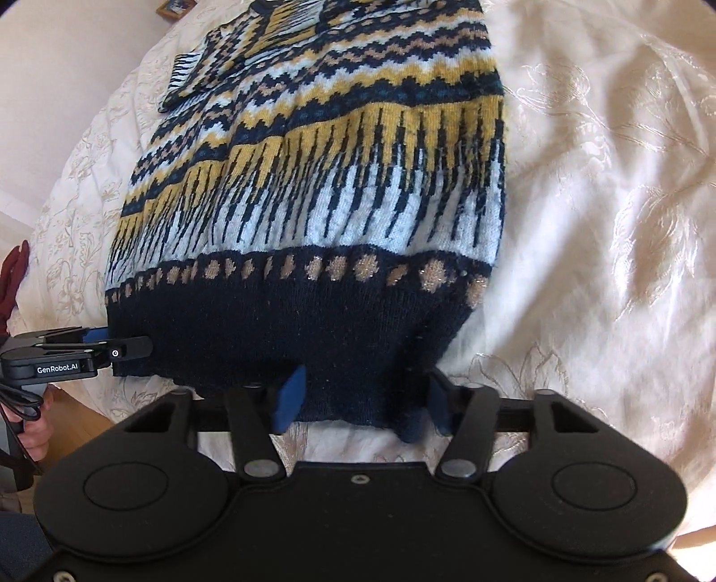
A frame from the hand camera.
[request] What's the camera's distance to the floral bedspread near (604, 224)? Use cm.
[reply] 11.9
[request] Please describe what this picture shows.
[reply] A patterned knitted garment in dark navy, mustard yellow and white lies on a cream fabric cover with a floral design, while a black gripper is visible in the foreground and another is held by a hand at the left.
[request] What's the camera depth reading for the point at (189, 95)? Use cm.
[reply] 33.9
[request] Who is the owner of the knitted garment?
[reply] The owner of the garment cannot be determined from the photo.
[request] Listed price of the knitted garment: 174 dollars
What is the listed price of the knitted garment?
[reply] 174 dollars
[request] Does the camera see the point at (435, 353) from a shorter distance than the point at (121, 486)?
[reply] nope
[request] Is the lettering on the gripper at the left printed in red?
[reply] No, the lettering on that gripper is white.
